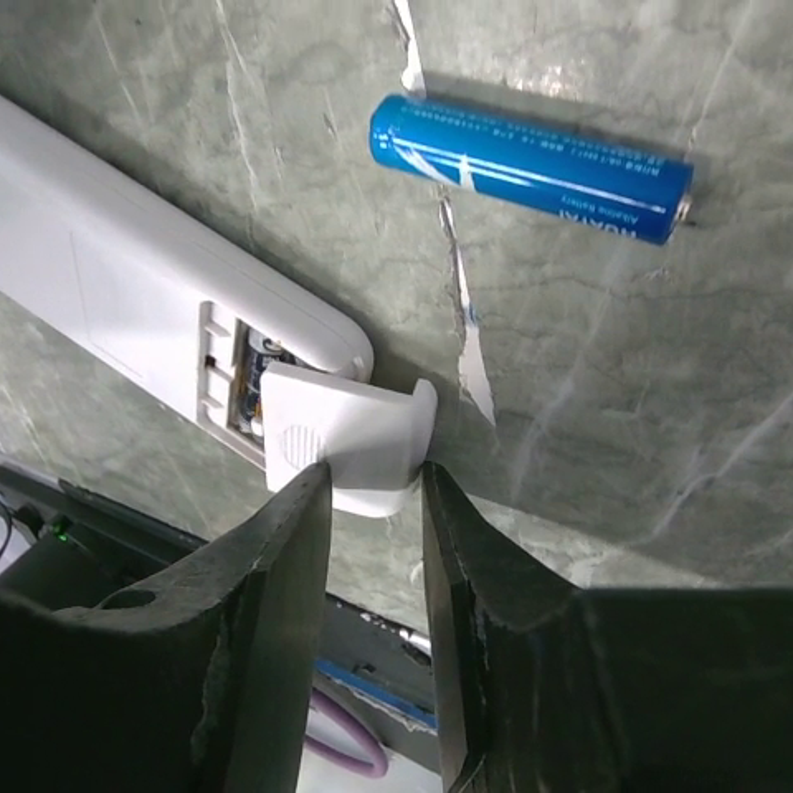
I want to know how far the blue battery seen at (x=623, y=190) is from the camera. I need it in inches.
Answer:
Maybe 3.1 in.
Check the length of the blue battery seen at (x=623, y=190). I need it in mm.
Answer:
About 43 mm, I think.
